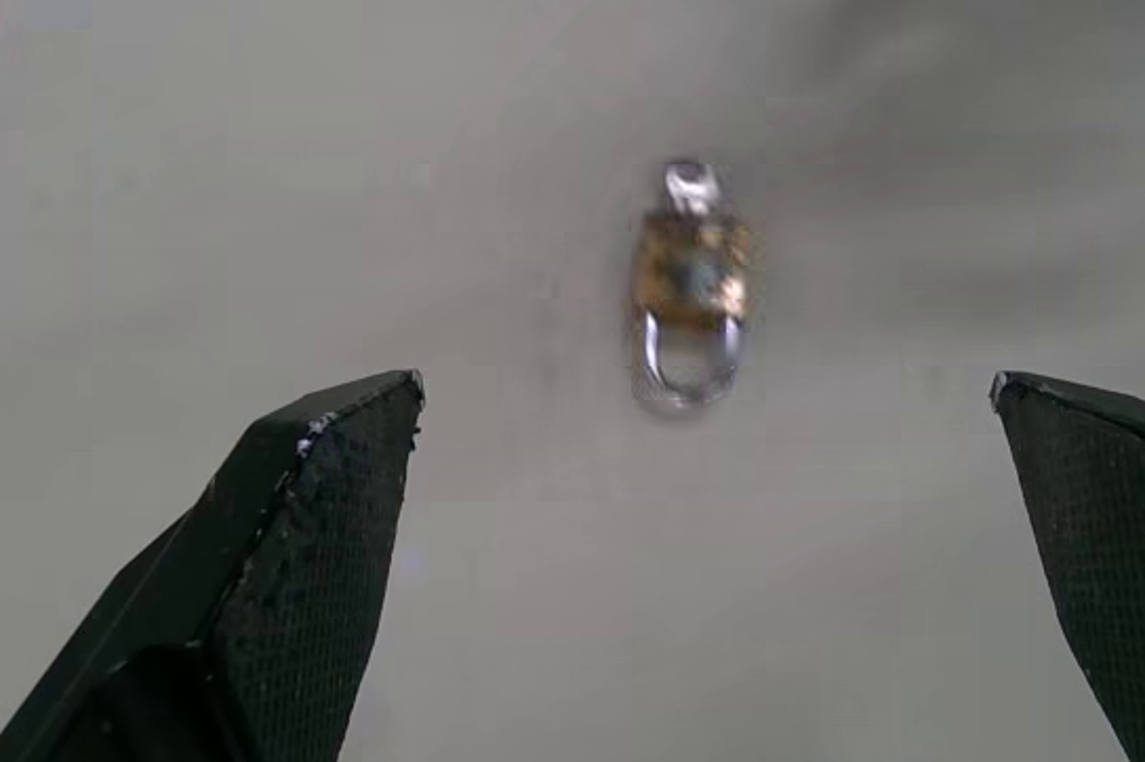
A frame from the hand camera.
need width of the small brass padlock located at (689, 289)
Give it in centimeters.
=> 2.3 cm.
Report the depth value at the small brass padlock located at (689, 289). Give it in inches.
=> 6.6 in.
